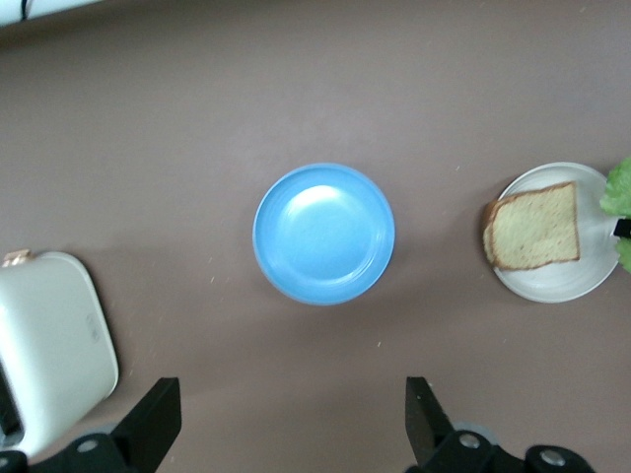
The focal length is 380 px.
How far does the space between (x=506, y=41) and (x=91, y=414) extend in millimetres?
838

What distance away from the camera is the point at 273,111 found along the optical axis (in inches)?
21.39

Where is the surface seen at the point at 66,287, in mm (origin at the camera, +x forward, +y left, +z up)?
(513, 341, -63)

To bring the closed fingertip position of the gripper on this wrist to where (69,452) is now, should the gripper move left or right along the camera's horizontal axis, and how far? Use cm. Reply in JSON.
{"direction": "left", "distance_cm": 5.6}

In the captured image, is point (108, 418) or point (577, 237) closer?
point (577, 237)

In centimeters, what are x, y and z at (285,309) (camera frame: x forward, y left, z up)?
(57.9, 5.0, -10.5)

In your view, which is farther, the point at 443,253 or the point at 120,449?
the point at 443,253

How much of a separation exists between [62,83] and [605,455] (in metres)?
1.00

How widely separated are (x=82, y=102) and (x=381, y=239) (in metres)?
0.47

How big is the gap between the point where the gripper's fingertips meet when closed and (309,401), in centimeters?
47.2

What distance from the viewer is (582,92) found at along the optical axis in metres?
0.54

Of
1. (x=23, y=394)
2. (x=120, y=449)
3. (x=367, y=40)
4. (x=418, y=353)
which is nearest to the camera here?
(x=120, y=449)

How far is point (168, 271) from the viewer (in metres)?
0.57

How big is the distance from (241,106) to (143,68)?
0.486 feet

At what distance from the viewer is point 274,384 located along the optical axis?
59.3 centimetres

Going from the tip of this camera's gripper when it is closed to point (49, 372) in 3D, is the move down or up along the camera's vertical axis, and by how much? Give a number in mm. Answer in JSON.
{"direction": "down", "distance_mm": 95}

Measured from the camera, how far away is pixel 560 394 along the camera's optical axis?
590mm

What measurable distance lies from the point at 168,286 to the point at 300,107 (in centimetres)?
32.9

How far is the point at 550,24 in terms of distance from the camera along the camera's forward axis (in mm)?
526

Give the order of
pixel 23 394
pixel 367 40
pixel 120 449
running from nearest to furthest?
pixel 120 449, pixel 23 394, pixel 367 40

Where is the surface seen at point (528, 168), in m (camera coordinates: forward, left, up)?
(0.549, -0.304, 0.104)

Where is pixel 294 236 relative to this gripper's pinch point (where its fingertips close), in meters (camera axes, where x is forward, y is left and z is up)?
(0.393, 0.025, 0.068)

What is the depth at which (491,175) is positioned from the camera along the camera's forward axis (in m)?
0.55

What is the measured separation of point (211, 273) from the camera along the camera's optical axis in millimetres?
573

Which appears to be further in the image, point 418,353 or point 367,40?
point 418,353

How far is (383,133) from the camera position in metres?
0.55

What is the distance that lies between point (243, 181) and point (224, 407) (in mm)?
353
